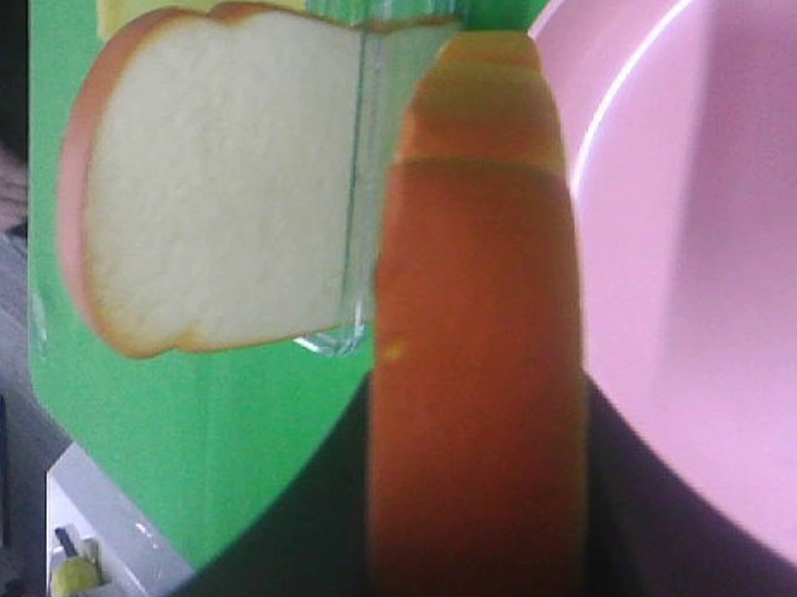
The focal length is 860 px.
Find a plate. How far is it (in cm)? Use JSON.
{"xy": [773, 59], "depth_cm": 22.0}
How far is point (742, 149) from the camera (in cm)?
22.8
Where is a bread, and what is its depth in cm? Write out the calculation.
Position in the image: (206, 163)
Edge pixels: (235, 346), (264, 5)
Apparent size = √((264 - 235)² + (346 - 5)²) = 342 px
Real size ≈ 10.0 cm
Distance = focal length × real size / apparent size = 860 × 10.0 / 342 = 25.1 cm
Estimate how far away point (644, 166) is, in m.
0.246
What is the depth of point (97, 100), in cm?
21.4
